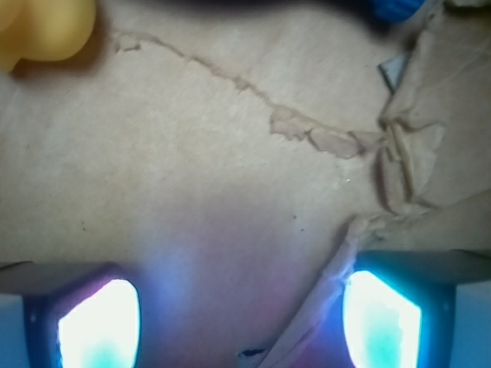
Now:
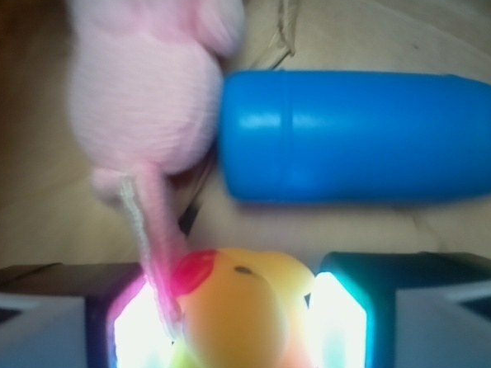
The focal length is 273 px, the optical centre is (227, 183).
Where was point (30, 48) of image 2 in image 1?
out of view
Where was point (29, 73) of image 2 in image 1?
out of view
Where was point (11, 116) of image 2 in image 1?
out of view
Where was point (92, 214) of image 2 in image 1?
out of view
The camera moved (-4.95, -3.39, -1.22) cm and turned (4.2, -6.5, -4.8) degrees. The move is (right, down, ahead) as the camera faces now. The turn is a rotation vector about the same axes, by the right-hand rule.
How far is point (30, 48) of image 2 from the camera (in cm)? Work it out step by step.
Match in image 1: out of view, so can't triangulate
Depth by eye ≈ 10.0 cm
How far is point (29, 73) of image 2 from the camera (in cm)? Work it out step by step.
Match in image 1: out of view, so can't triangulate
Depth by eye ≈ 9.9 cm
